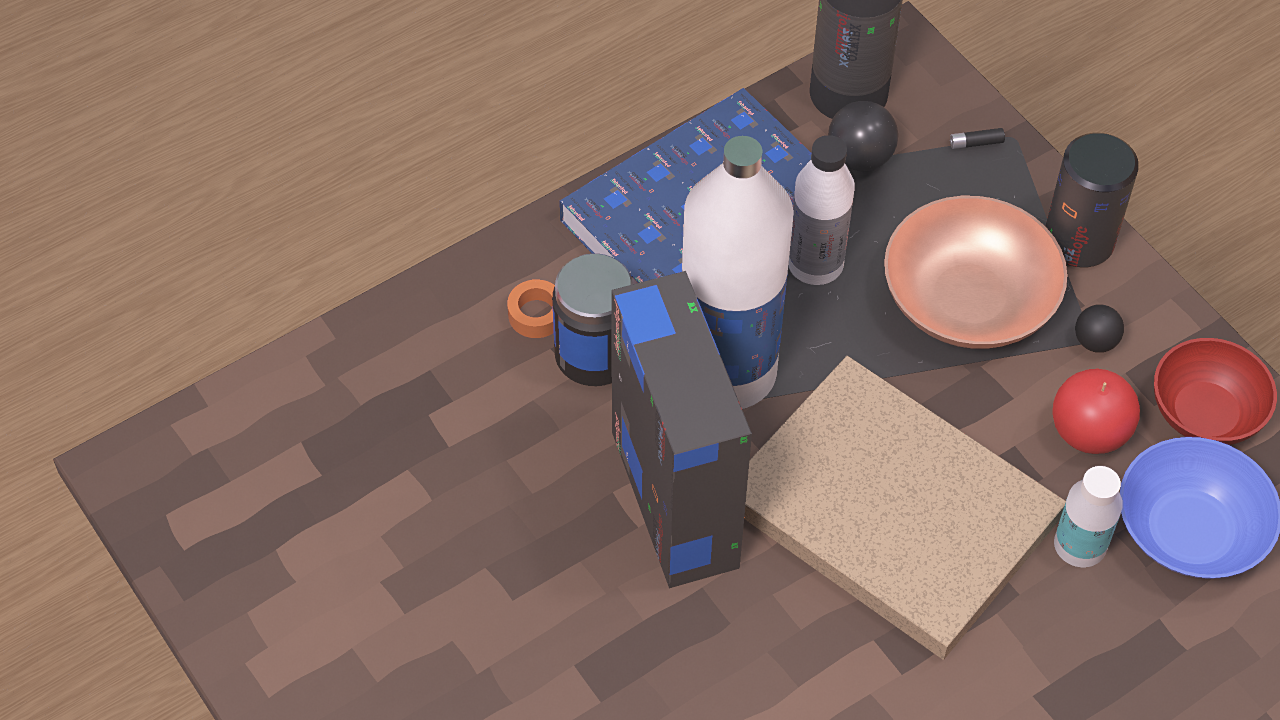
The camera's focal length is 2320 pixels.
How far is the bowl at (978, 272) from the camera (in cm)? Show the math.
Real size ≈ 16.2 cm
Endpoints: (885, 272), (1066, 272)
Size in the image = 1066 - 885 = 181 px
Depth = focal length × real size / size in the image = 2320 × 16.2 / 181 = 207.6 cm
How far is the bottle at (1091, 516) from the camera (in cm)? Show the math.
Real size ≈ 4.3 cm
Endpoints: (1064, 507), (1115, 524)
Size in the image = √((1115 - 1064)² + (524 - 507)²) = 54 px
Depth = focal length × real size / size in the image = 2320 × 4.3 / 54 = 184.7 cm
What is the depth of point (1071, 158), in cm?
203.7
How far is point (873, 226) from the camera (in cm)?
214.7
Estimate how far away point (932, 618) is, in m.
1.897
